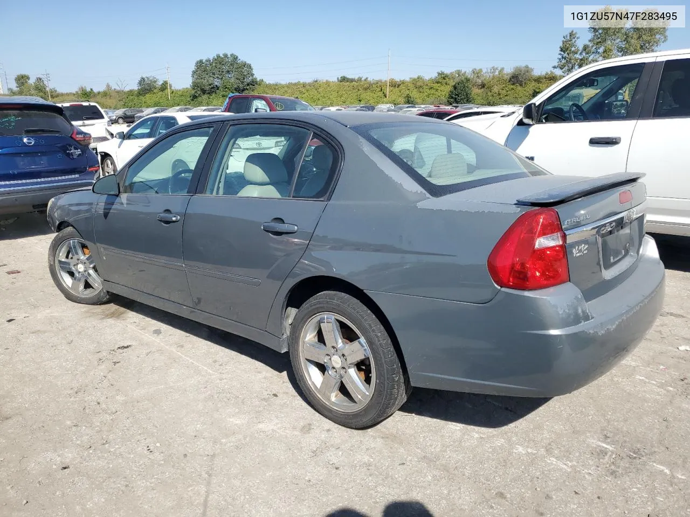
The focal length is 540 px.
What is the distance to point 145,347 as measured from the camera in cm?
394

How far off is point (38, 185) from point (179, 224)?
4578 millimetres

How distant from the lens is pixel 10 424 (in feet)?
9.79

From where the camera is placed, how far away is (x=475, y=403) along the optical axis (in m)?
3.12

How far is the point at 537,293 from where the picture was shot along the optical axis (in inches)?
87.4

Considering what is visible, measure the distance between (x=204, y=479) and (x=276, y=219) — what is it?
4.43ft

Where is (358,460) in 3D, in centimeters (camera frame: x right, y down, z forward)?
(7, 98, 262)

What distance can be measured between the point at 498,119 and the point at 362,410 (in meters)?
4.73

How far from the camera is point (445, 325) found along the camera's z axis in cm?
239

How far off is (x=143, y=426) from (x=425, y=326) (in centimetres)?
164

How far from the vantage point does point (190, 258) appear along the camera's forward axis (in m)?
3.49

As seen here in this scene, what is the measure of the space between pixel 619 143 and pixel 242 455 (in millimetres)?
4443

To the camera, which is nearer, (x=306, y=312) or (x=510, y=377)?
(x=510, y=377)

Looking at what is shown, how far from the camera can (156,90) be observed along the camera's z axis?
7206cm

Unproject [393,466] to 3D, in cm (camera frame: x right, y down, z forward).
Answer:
(23, 98, 257)

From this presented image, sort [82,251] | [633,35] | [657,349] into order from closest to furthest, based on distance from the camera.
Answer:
[657,349], [82,251], [633,35]

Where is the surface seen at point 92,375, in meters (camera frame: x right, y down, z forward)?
(-1.64, 0.76, 3.53)

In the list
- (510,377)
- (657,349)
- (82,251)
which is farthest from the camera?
(82,251)

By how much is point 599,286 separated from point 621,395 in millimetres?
1001

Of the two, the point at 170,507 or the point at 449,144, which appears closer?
the point at 170,507

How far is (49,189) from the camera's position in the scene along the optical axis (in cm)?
710

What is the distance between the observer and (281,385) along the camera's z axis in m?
3.36

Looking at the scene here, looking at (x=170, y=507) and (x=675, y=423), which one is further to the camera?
(x=675, y=423)
